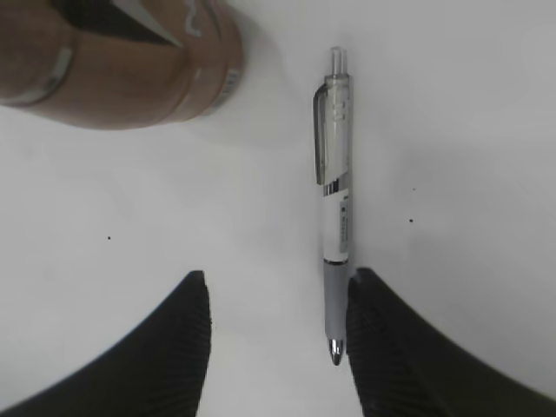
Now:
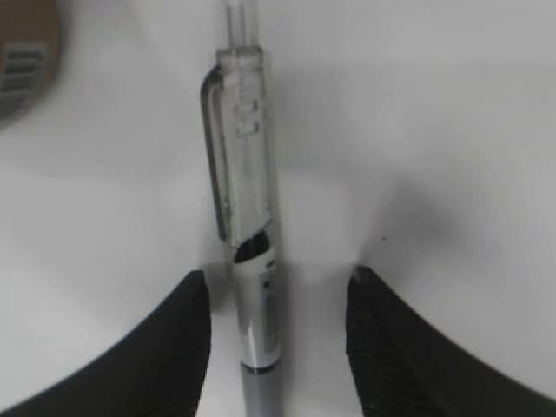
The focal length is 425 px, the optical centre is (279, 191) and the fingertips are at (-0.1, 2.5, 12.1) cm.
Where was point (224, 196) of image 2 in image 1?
[321, 159]
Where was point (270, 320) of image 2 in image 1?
[344, 232]
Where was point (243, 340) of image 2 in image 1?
[326, 243]
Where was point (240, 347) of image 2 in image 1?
[323, 250]
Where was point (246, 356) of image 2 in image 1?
[327, 253]
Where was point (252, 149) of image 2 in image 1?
[340, 128]
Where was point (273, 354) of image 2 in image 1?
[344, 254]
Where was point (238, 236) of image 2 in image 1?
[327, 181]
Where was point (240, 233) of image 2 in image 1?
[329, 179]
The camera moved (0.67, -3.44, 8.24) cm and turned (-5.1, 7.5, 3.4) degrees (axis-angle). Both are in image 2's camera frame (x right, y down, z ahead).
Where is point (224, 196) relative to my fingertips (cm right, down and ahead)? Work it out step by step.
Same point in image 1: (321, 159)
Lens distortion: small
With the camera's turn undone = (321, 159) rotated by (5.1, -7.5, -3.4) degrees = (262, 120)
Parallax in y = 120 - 196 = -76 px
Pixels from centre = 120 - 191 = -71 px
Depth = (focal length * move down - pixels from centre * move ahead) / parallax = (425 * (-3.44) - (-71) * 8.24) / (-76) = (-1462 - (-585.04)) / (-76) = -876.96 / (-76) = 11.5 cm
Right of the camera = (x - centre x) * depth / focal length = (224 - 279) * 11.5 / 425 = -1.5 cm
Down from the camera = (y - centre y) * depth / focal length = (196 - 191) * 11.5 / 425 = 0.1 cm
Offset = (right, down, depth) - fingertips = (-1.5, 0.1, 11.5) - (-0.1, 2.5, 12.1) = (-1.4, -2.4, -0.6) cm
Would closing now pinch that exact spot? no
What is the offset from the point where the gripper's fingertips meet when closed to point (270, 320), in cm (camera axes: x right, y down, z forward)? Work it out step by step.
Same point in image 1: (344, 232)
Lens distortion: small
With the camera's turn undone = (344, 232) rotated by (5.1, -7.5, -3.4) degrees = (289, 192)
Parallax in y = 192 - 320 = -128 px
Pixels from centre = 192 - 191 = 1 px
Depth = (focal length * move down - pixels from centre * move ahead) / parallax = (425 * (-3.44) - 1 * 8.24) / (-128) = (-1462 - 8.24) / (-128) = -1470.24 / (-128) = 11.5 cm
Right of the camera = (x - centre x) * depth / focal length = (270 - 279) * 11.5 / 425 = -0.2 cm
Down from the camera = (y - centre y) * depth / focal length = (320 - 191) * 11.5 / 425 = 3.5 cm
Offset = (right, down, depth) - fingertips = (-0.2, 3.5, 11.5) - (-0.1, 2.5, 12.1) = (-0.1, 1.0, -0.6) cm
Would closing now pinch that exact spot? yes
